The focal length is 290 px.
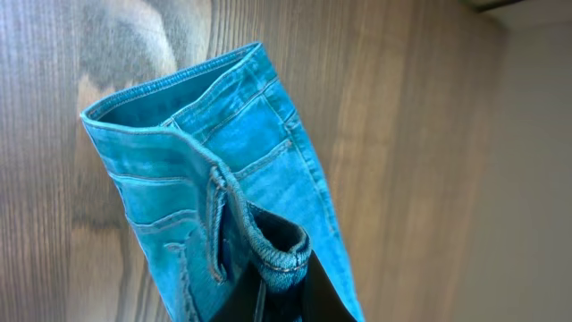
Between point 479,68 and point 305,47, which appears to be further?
point 479,68

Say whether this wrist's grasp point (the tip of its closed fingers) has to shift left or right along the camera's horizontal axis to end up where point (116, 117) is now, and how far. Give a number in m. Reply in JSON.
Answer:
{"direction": "left", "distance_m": 0.142}

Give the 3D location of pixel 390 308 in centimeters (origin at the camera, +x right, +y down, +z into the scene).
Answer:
(17.6, 24.9, 49.0)

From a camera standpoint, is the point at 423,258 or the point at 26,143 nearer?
the point at 26,143

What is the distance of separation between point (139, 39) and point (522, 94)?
23.90 inches

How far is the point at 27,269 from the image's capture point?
232 millimetres

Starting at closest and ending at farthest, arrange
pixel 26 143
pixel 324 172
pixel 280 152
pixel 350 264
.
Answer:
1. pixel 26 143
2. pixel 280 152
3. pixel 324 172
4. pixel 350 264

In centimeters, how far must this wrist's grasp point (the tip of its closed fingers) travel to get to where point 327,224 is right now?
29.4

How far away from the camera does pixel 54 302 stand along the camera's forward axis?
24.5cm

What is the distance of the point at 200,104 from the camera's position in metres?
0.270

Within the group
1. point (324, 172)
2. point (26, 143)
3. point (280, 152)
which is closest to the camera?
point (26, 143)

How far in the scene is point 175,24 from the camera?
255 mm

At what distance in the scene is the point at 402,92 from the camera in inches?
16.34

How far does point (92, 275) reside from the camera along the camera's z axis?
256mm

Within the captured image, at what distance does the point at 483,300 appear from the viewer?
548 mm

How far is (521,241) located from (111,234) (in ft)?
2.043

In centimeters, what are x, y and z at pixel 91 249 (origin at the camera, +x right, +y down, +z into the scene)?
(-17.1, 7.7, 25.2)

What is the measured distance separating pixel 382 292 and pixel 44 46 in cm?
52.1

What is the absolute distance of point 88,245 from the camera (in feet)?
0.821

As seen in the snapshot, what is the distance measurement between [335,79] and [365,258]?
268 millimetres

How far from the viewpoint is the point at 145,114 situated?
0.252 meters

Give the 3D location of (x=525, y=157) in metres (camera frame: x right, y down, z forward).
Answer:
(0.418, -0.007, 0.503)

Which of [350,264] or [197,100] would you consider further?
[350,264]

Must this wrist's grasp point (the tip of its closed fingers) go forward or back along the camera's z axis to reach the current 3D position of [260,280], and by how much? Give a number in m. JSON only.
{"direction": "back", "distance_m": 0.022}

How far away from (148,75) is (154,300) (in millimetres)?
217

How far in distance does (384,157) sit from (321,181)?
0.118 m

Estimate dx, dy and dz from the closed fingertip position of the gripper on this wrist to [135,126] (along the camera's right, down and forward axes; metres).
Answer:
(-0.129, -0.064, 0.152)
